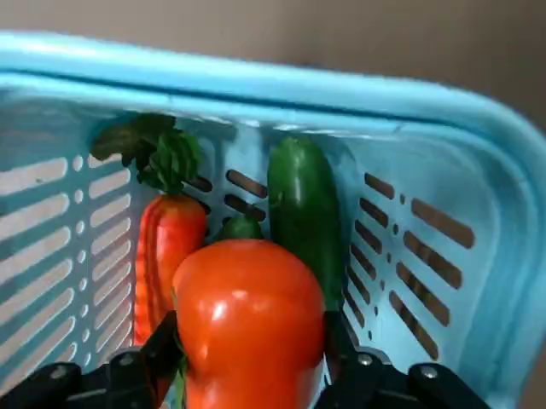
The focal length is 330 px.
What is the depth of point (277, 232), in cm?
21.4
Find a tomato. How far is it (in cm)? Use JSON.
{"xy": [247, 311], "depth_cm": 11.1}
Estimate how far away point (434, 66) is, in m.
0.219
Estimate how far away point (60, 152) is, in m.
0.142
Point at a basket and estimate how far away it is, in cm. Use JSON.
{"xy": [256, 77], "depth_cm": 7.7}
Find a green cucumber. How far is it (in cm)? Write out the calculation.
Pixel: (304, 214)
Opposite edges: (270, 226), (340, 221)
Size in the image = √((340 − 270)² + (226 − 221)²) = 70 px
Actual size ≈ 4.5 cm
Distance = focal length × actual size ÷ size in the image = 330 × 4.5 ÷ 70 = 21.2 cm
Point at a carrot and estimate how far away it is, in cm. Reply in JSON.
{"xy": [165, 247], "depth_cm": 20.4}
